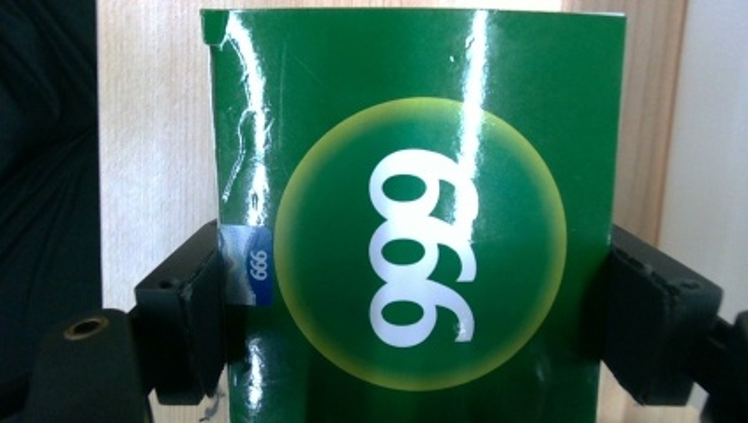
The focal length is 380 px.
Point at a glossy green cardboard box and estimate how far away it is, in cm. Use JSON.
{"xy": [417, 124], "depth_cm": 6.9}
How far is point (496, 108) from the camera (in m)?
0.069
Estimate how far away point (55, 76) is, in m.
0.257
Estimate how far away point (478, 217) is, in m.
0.072
